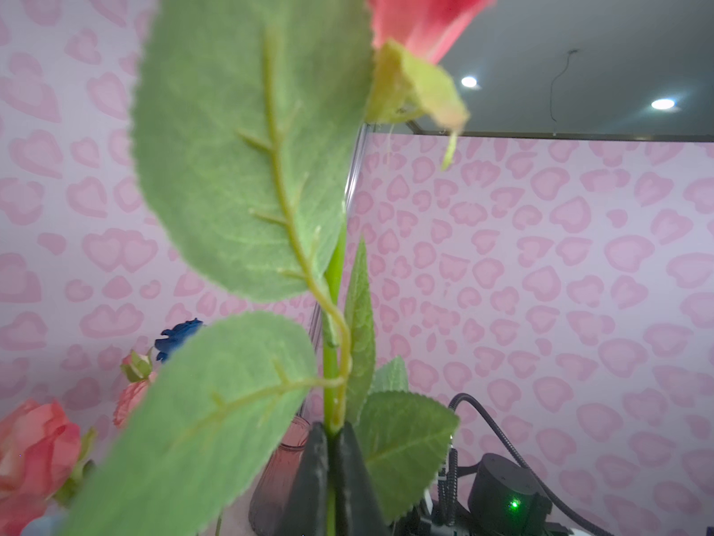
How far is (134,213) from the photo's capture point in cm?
52.6

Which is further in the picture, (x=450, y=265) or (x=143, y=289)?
(x=450, y=265)

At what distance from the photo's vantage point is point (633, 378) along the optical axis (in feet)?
2.14

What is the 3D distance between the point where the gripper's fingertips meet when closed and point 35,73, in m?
0.62

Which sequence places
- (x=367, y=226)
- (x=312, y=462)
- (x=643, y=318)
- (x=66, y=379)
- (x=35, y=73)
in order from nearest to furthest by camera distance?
(x=312, y=462) → (x=35, y=73) → (x=66, y=379) → (x=643, y=318) → (x=367, y=226)

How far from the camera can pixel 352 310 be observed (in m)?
0.10

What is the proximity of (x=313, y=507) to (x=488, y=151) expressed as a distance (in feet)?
2.87

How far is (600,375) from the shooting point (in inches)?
26.64

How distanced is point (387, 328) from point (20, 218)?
2.713 feet

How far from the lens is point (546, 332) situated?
727 millimetres

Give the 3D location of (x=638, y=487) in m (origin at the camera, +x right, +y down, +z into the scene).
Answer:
(0.547, 0.401, 0.644)

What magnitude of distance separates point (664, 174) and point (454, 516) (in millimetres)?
706

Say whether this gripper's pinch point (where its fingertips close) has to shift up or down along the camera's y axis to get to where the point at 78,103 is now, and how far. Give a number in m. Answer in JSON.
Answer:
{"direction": "up", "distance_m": 0.291}

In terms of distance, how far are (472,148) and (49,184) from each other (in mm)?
891

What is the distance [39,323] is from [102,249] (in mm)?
143

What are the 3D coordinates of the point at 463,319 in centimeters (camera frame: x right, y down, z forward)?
(27.4, 12.6, 81.8)

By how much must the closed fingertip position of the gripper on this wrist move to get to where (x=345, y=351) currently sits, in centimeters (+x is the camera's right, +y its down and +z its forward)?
(0.6, -2.6, 0.1)

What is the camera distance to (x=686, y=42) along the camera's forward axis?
6.150 feet

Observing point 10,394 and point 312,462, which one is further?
point 10,394

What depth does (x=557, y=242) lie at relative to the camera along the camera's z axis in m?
0.72

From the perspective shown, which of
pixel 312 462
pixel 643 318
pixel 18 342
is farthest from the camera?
pixel 643 318

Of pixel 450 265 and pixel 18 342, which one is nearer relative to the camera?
pixel 18 342

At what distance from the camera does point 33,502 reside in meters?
0.19

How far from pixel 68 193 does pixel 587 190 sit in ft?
3.27

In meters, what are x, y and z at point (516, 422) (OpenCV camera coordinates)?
(0.375, 0.343, 0.751)

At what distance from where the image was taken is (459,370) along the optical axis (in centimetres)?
81.9

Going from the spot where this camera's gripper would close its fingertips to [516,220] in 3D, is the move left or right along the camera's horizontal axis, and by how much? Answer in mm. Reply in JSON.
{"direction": "right", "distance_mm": 391}
